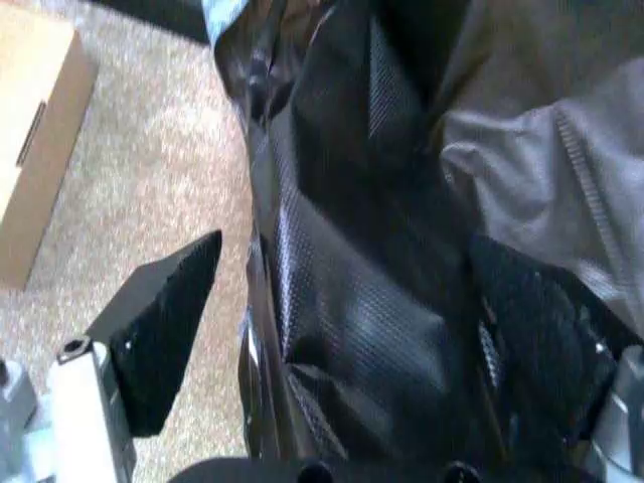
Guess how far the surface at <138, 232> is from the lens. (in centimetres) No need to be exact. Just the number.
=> 33
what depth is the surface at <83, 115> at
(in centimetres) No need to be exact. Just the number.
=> 34
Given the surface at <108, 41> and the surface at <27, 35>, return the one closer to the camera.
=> surface at <27, 35>
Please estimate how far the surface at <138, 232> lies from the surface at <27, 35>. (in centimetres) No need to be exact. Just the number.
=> 16
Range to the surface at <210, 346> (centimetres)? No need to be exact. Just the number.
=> 33
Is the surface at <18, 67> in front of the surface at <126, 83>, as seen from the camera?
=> Yes
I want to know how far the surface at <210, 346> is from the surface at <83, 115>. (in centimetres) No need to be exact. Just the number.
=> 23
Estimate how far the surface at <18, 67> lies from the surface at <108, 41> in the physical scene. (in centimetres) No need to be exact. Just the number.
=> 11
